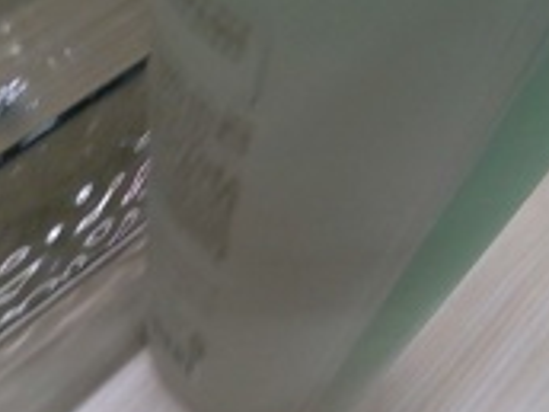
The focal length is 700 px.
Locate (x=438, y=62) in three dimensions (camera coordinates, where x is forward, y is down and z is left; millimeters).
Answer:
(102, -20, -22)

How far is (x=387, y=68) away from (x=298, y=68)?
13 millimetres

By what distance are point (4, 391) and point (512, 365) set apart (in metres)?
0.167

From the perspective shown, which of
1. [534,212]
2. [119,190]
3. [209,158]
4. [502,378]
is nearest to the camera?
[209,158]

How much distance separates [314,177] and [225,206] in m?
0.023

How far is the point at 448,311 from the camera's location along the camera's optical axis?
24.7cm

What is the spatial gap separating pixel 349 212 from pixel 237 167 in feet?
0.071

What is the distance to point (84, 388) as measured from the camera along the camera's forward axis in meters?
0.210

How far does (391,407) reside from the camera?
222mm

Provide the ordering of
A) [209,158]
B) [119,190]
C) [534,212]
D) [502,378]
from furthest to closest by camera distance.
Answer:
[534,212] > [119,190] > [502,378] > [209,158]

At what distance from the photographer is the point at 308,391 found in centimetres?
18.5

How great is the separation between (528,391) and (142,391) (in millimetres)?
127

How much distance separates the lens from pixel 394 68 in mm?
104

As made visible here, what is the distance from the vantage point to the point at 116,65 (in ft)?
0.956

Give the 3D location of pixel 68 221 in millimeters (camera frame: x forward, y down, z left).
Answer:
(243, 6, 74)

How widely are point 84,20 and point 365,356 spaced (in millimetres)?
204

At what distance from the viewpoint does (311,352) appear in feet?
0.552

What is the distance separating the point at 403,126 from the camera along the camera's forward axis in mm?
111

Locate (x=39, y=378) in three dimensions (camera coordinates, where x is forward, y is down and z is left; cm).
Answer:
(20.9, 5.4, 7.4)

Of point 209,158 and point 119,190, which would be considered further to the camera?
point 119,190

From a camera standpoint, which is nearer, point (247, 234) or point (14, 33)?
point (247, 234)

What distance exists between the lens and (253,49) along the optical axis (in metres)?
0.109
